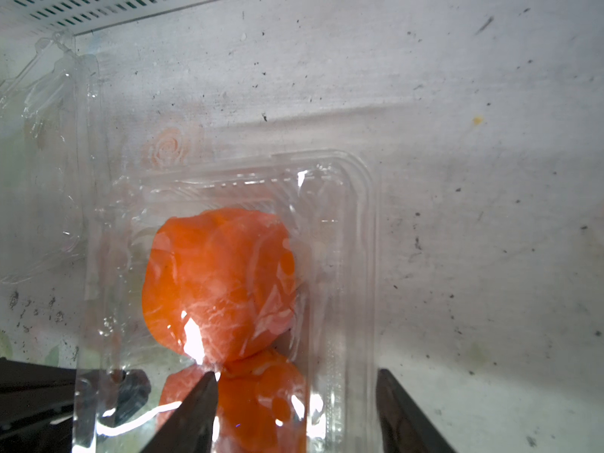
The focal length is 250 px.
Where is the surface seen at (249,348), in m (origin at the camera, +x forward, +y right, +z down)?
(0.115, -0.025, 0.053)

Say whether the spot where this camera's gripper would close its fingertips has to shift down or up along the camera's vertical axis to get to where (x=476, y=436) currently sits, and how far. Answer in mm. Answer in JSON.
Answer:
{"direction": "down", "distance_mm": 44}

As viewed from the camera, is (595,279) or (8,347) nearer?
(595,279)

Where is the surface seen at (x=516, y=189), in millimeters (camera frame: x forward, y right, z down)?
(134, 110, -17)

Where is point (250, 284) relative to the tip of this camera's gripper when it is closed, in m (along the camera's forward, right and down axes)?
(0.021, -0.022, -0.029)

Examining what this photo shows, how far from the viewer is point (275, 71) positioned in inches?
7.19

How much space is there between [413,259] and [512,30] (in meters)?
0.127

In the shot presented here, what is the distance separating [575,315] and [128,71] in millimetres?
344

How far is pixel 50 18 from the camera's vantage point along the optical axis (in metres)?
0.229

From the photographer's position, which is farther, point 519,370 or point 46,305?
point 46,305

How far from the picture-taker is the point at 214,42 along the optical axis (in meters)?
0.201

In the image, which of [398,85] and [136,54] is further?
[136,54]

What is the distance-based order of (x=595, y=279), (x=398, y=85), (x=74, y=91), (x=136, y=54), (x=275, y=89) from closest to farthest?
1. (x=595, y=279)
2. (x=398, y=85)
3. (x=275, y=89)
4. (x=136, y=54)
5. (x=74, y=91)

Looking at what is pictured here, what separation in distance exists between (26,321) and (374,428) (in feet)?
1.041

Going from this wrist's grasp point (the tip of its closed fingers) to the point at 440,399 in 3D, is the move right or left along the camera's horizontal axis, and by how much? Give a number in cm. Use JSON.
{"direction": "right", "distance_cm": 7.4}

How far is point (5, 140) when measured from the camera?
0.889ft

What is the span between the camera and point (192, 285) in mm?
116

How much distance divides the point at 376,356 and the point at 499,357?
0.060 meters

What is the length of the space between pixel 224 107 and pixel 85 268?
0.585 ft

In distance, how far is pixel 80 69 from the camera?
24.5 cm

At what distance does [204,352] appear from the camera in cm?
11.3

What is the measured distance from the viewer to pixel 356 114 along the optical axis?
6.39 inches

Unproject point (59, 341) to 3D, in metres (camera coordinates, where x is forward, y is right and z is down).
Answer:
(0.216, -0.216, 0.095)

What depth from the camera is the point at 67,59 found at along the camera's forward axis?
0.827 feet

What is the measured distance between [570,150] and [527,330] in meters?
0.085

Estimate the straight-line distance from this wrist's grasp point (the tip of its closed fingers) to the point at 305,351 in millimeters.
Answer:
63

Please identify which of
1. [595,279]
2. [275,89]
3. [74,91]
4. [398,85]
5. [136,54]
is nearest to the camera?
[595,279]
